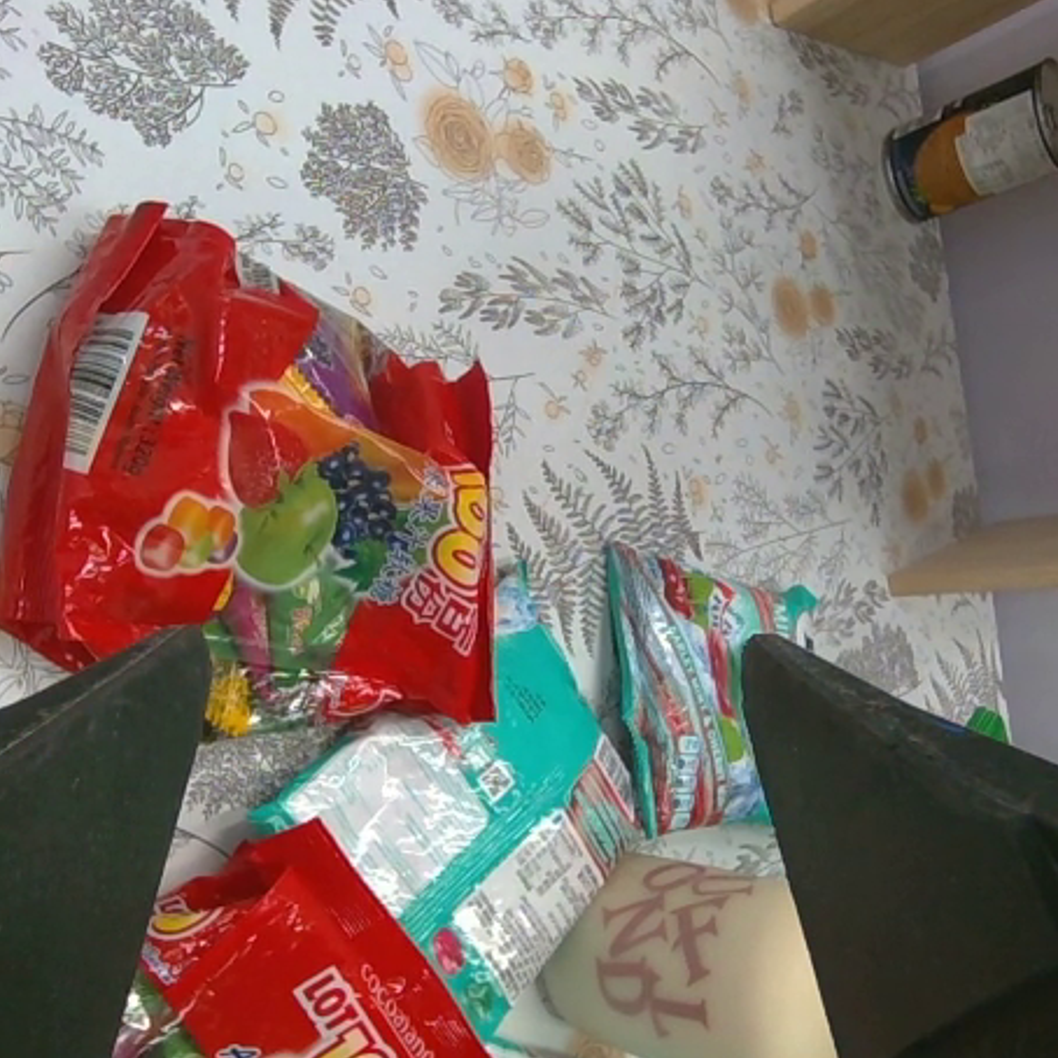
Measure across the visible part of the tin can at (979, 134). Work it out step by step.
Real size ≈ 6.9 cm
Edges: (966, 98), (1000, 192)
Size in pixels = √((1000 - 966)² + (192 - 98)²) = 100 px
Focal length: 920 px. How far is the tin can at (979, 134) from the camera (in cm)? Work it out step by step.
Depth = focal length · real size / size in pixels = 920 · 6.9 / 100 = 63.5 cm
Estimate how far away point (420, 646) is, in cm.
30.6
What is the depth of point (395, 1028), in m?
0.279
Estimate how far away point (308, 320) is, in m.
0.274
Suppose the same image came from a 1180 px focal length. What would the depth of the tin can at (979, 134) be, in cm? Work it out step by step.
Depth = focal length · real size / size in pixels = 1180 · 6.9 / 100 = 81.4 cm
